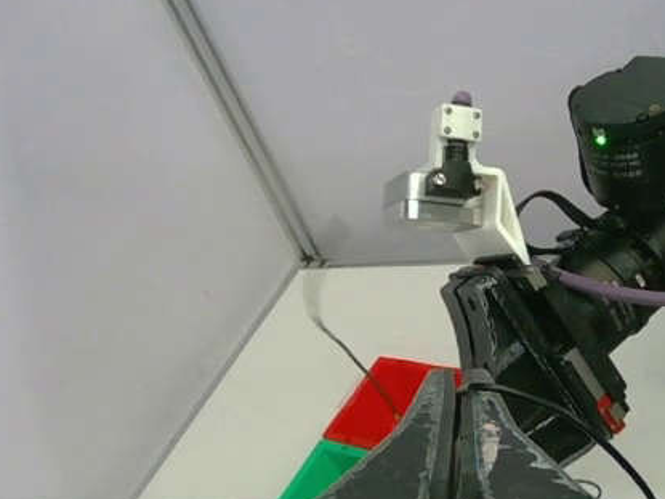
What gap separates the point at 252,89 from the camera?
107.4 centimetres

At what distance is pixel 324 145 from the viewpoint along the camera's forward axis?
3.546ft

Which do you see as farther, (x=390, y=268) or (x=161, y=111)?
(x=390, y=268)

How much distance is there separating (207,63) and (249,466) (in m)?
0.57

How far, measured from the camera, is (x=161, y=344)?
0.97 metres

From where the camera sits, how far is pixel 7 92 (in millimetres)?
830

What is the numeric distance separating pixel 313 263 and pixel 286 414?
1.183 feet

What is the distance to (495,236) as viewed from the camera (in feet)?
1.05

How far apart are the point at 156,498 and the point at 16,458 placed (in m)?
0.16

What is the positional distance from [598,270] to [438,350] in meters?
0.56

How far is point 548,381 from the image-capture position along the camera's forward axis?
0.31m

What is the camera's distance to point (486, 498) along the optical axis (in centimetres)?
7.5

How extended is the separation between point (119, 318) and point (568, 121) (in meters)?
0.62

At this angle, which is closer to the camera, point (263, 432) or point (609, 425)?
point (609, 425)

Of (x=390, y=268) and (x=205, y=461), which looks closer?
(x=205, y=461)

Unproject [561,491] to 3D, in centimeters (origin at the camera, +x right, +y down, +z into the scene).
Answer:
(2.6, 2.8, 7.6)

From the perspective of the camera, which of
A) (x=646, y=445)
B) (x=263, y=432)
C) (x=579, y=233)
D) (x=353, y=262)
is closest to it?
(x=579, y=233)

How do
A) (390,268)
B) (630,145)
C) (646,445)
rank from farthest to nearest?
(390,268), (646,445), (630,145)

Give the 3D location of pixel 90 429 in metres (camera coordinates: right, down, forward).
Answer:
(-0.281, 0.215, 0.875)

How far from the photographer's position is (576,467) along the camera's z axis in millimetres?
652

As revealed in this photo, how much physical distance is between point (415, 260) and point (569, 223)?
0.821 feet

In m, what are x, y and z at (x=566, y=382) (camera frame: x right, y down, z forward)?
(0.109, 0.062, 0.308)

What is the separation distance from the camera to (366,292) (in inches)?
41.17
